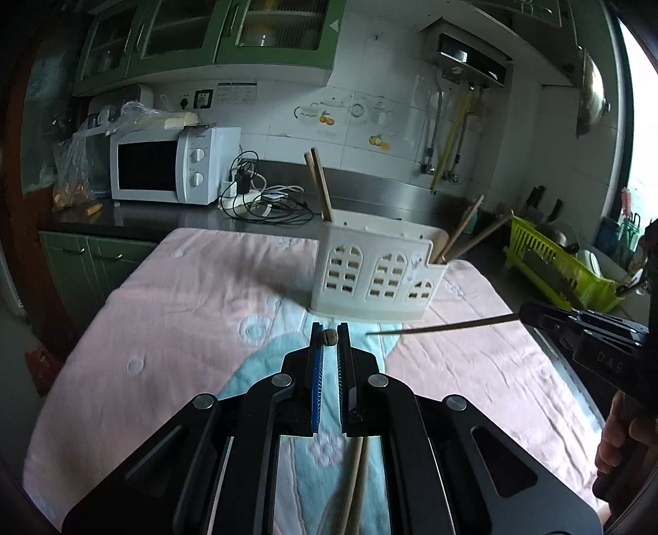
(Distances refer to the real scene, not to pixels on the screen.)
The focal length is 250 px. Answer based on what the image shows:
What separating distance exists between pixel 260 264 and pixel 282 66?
0.609 metres

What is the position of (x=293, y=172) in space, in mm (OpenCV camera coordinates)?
(-162, -396, 1014)

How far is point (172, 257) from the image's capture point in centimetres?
42.1

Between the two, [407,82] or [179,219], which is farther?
[407,82]

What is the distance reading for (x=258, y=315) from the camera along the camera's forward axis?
0.345 m

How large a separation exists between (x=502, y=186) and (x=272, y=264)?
3.601 ft

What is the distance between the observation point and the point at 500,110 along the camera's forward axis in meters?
0.803

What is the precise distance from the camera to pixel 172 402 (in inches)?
7.72

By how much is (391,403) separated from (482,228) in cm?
117.1

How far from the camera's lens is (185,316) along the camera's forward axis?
305mm

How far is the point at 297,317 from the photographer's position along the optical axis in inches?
14.10

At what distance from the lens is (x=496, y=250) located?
35.63 inches

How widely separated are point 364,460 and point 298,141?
106.1cm

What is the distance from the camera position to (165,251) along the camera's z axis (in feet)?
1.419

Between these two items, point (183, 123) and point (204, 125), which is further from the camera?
point (183, 123)

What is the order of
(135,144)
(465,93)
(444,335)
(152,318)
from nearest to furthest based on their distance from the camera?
(152,318), (444,335), (135,144), (465,93)

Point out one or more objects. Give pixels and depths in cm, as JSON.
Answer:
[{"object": "holder", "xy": [377, 276], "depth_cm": 33.9}, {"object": "desk", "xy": [186, 308], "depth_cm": 31.8}]

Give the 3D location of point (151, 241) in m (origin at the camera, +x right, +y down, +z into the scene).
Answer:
(-0.490, -0.066, 0.563)
